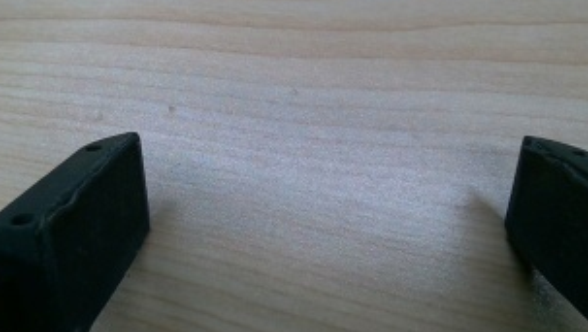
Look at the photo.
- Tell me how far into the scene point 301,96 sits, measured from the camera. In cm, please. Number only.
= 11.4
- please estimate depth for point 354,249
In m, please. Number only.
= 0.098
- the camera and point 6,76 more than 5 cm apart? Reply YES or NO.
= YES
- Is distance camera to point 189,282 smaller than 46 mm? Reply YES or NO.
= NO
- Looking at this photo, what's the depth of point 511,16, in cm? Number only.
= 12.6
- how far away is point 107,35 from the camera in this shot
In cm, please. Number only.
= 12.2
